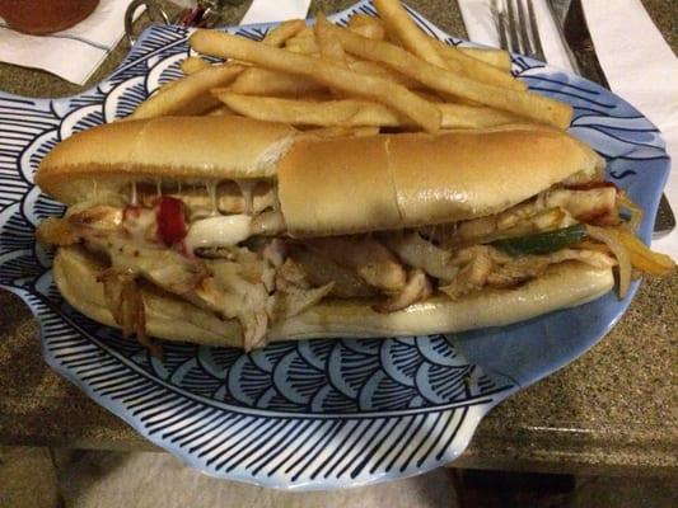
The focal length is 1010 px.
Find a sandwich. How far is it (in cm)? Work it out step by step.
Pixel: (331, 227)
Edge pixels: (41, 227), (672, 263)
Size in pixels = sqrt((672 - 41)^2 + (263 - 227)^2) = 632 px
True size: about 26.3 cm
Distance = focal length * true size / size in pixels = 1010 * 26.3 / 632 = 42.0 cm
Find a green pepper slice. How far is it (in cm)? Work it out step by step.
Pixel: (542, 241)
Edge pixels: (490, 244), (585, 233)
Size in pixels = sqrt((585 - 490)^2 + (244 - 233)^2) = 96 px
True size: about 4.0 cm
Distance = focal length * true size / size in pixels = 1010 * 4.0 / 96 = 42.1 cm
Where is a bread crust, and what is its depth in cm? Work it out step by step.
Pixel: (326, 169)
Edge pixels: (43, 161), (593, 173)
Size in pixels = sqrt((593 - 43)^2 + (173 - 161)^2) = 550 px
True size: about 22.2 cm
Distance = focal length * true size / size in pixels = 1010 * 22.2 / 550 = 40.8 cm
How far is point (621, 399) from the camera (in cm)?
42.3
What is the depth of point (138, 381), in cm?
41.2
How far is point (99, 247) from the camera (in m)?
0.429
